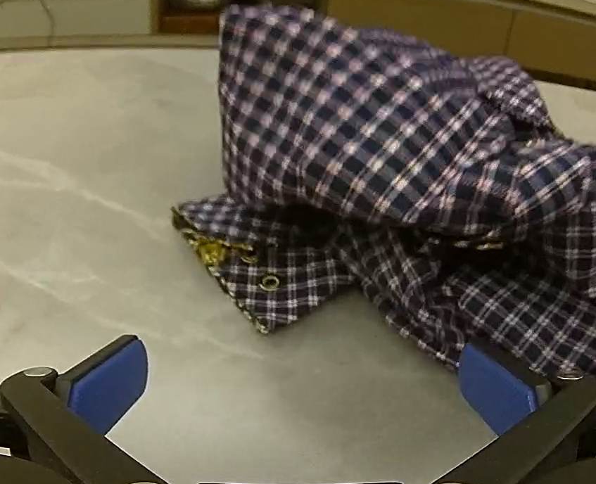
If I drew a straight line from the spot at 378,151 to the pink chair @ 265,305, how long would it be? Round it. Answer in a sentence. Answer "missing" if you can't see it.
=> missing
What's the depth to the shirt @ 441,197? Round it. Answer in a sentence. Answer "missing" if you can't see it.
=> Looking through the camera, the shirt @ 441,197 is about 0.19 meters away.
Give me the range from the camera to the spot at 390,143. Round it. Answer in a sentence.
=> The distance between the lens and the spot at 390,143 is 0.21 meters.
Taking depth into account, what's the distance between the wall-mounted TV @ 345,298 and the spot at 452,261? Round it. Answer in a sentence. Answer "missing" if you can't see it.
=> missing
